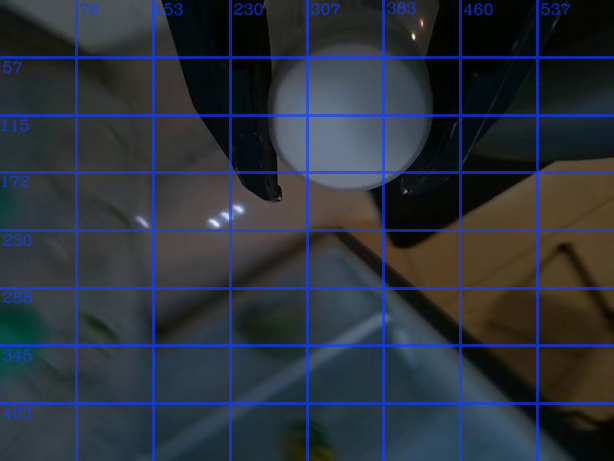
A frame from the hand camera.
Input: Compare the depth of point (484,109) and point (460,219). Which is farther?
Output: Point (460,219) lies farther out.
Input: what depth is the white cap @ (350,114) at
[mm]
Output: Approximately 76 mm.
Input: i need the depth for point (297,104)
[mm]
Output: About 75 mm.
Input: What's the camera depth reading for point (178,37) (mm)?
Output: The depth is 63 mm.
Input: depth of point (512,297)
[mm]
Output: Looks like 913 mm.
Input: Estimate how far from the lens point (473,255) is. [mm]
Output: Looks like 867 mm.
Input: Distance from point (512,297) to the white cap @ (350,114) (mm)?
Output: roughly 984 mm
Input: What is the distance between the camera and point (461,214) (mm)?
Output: That's 837 mm.
